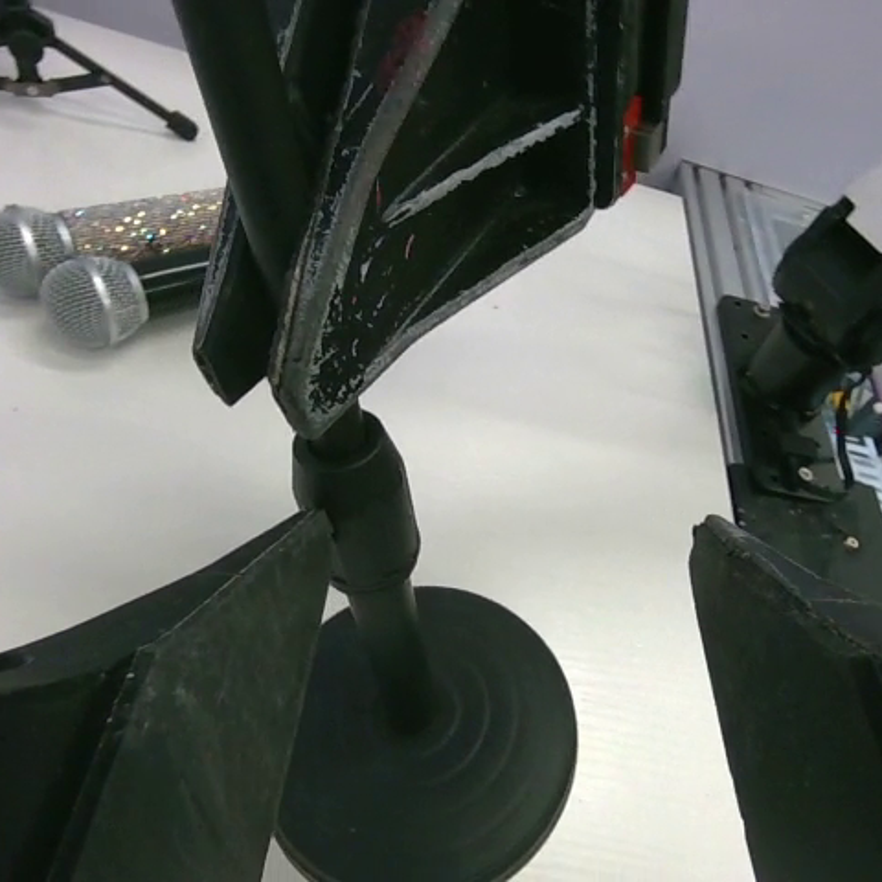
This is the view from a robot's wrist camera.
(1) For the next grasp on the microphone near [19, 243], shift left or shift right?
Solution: left
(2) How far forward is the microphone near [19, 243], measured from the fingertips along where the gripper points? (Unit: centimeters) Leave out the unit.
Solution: 25
